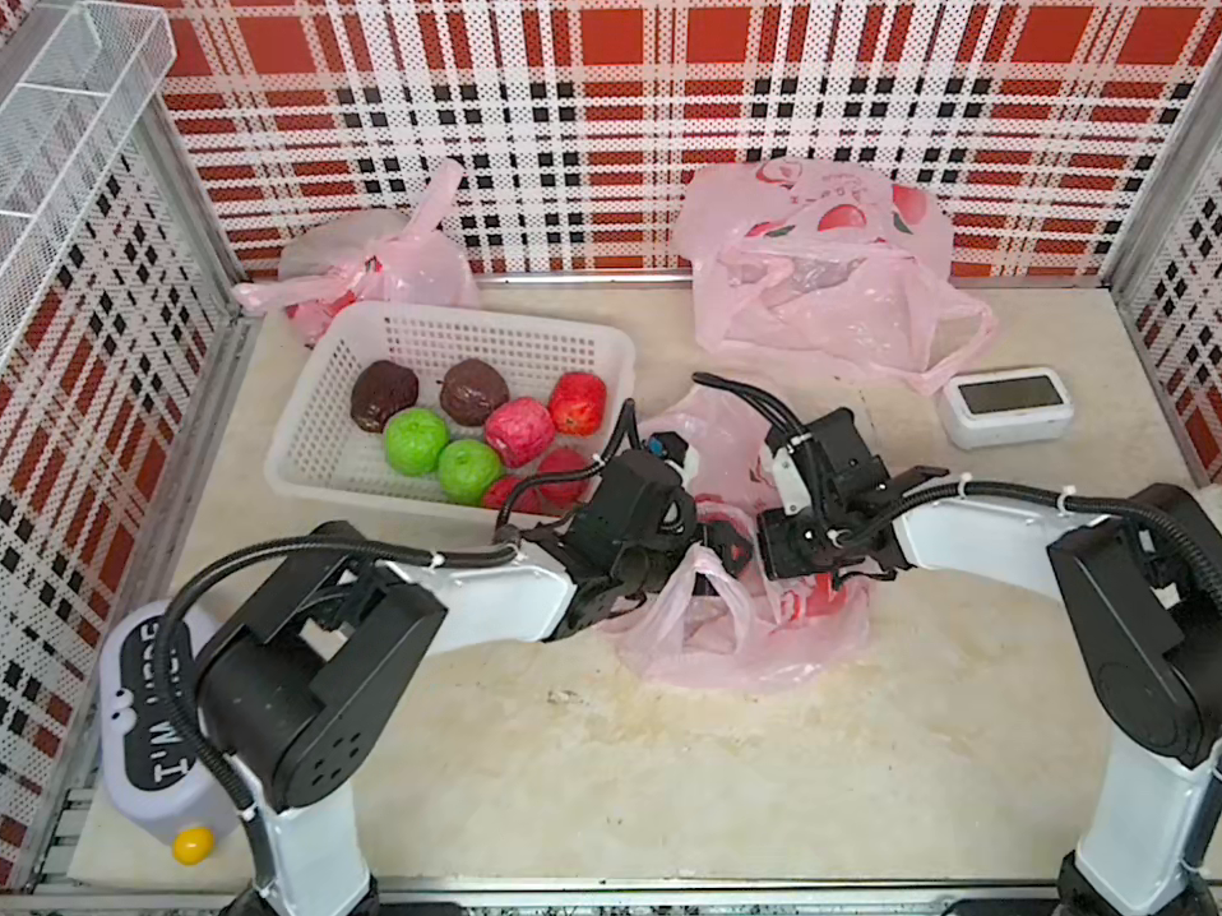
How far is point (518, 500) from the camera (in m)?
0.774
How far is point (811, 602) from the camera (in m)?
0.925
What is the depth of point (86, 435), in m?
0.956
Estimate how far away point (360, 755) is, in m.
0.509
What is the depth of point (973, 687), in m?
0.902
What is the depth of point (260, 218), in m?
1.193
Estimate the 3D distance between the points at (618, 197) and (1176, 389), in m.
0.737
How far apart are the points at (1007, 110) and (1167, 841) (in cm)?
79.4
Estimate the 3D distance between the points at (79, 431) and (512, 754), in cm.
54.3
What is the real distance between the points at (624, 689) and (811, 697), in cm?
17.7
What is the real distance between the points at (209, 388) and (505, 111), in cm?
51.5
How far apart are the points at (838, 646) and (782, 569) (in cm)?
8.4
